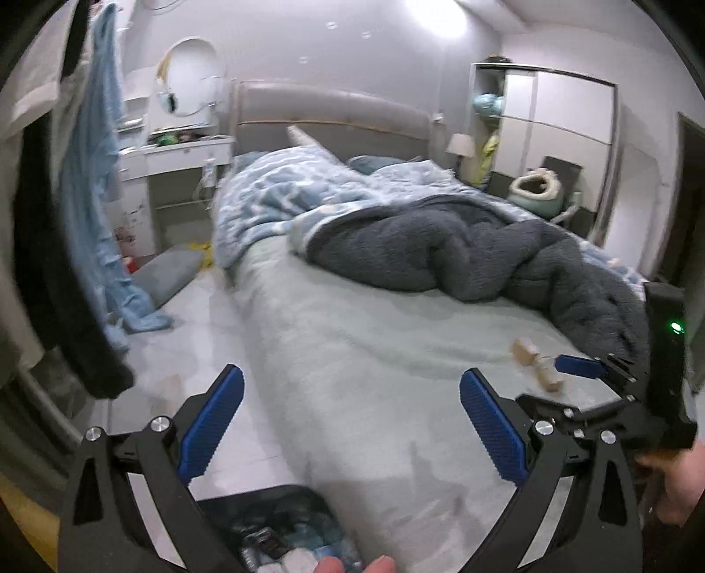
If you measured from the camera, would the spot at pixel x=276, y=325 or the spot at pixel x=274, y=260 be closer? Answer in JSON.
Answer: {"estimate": "spot at pixel x=276, y=325"}
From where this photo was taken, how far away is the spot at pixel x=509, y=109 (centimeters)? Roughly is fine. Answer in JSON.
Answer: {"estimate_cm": 174}
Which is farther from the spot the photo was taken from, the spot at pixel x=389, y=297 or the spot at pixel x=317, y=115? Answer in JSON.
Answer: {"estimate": "spot at pixel x=317, y=115"}
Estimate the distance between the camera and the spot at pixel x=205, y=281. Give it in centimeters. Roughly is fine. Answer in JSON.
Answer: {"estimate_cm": 120}
